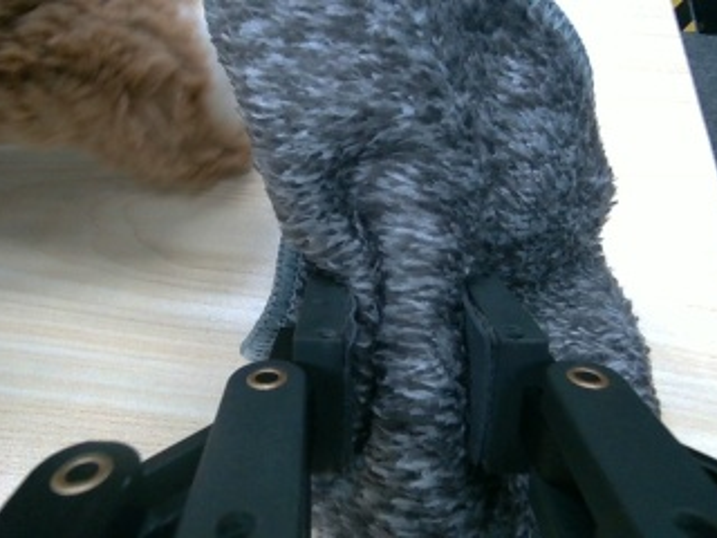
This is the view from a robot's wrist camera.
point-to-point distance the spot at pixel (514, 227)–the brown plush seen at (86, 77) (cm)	13.3
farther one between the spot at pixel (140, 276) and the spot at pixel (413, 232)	spot at pixel (140, 276)
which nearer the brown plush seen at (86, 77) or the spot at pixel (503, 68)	spot at pixel (503, 68)
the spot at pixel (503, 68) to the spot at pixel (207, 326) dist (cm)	11.5
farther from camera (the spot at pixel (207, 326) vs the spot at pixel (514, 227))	spot at pixel (207, 326)
